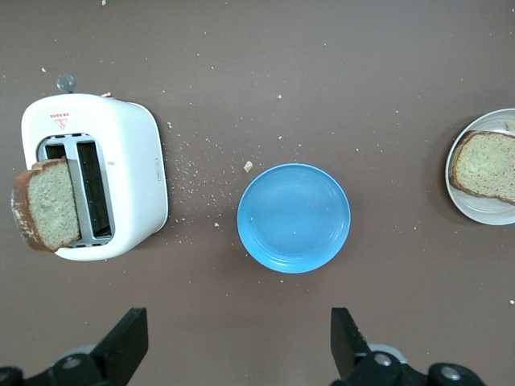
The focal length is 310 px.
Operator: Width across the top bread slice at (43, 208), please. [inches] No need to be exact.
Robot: 3 in
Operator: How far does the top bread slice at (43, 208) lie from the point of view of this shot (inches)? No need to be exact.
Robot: 14 in
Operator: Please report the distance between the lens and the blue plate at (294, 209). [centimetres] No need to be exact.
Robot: 56 cm
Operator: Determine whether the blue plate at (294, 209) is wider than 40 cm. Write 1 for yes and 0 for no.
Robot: 0
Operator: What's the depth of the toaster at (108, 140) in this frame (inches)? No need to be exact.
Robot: 15 in
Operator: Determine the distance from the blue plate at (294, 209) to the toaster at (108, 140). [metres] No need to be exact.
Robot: 0.32 m
